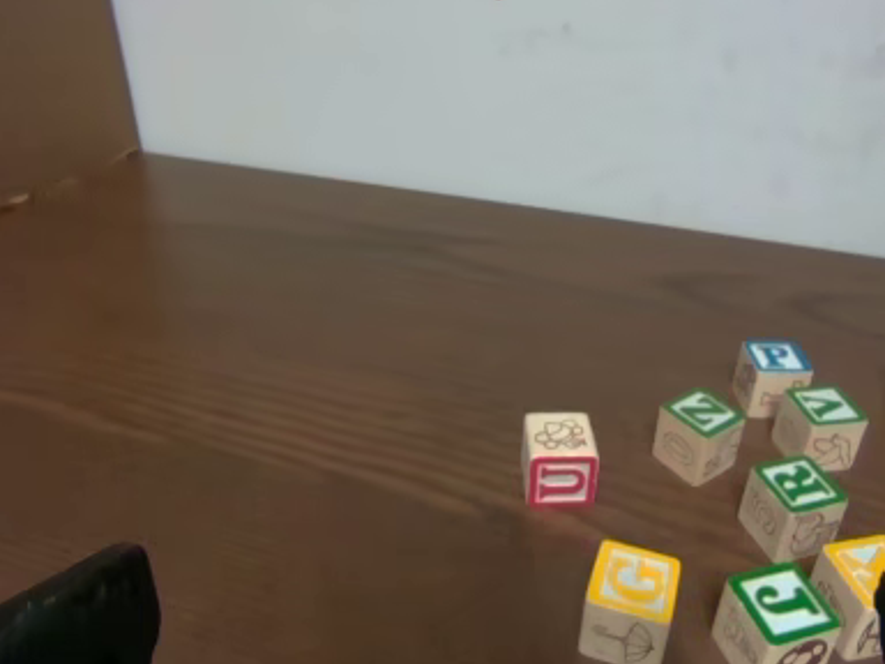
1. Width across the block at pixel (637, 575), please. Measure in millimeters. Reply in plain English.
I'd say 29 millimeters.
